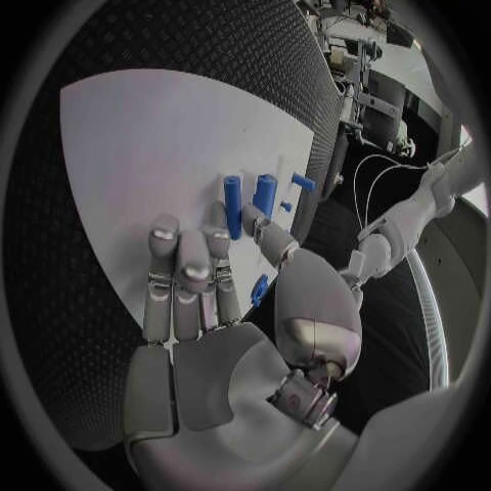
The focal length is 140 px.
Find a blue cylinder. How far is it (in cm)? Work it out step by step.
Location: (263, 199)
Opposite edges: (254, 194), (275, 197)
Size in pixels = sqrt((275 - 254)^2 + (197 - 194)^2) = 21 px
Actual size ≈ 2.3 cm
Distance from the camera = focal length * actual size / size in pixels = 140 * 2.3 / 21 = 15.3 cm
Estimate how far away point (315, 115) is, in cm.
23.3
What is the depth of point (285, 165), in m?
0.205
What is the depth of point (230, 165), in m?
0.125
